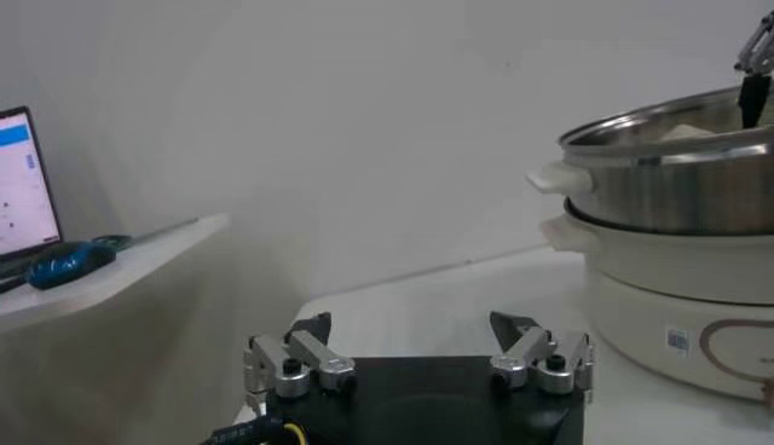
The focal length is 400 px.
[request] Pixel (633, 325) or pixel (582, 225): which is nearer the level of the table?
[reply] It's pixel (633, 325).
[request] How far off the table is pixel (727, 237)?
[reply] Its height is 148 millimetres.
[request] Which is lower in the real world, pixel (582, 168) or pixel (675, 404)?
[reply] It's pixel (675, 404).
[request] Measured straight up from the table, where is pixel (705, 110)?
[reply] Its height is 201 millimetres.
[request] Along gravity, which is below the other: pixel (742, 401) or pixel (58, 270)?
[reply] It's pixel (742, 401).
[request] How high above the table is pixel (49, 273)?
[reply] Its height is 225 millimetres.
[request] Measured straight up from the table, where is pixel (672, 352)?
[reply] It's 40 millimetres up.
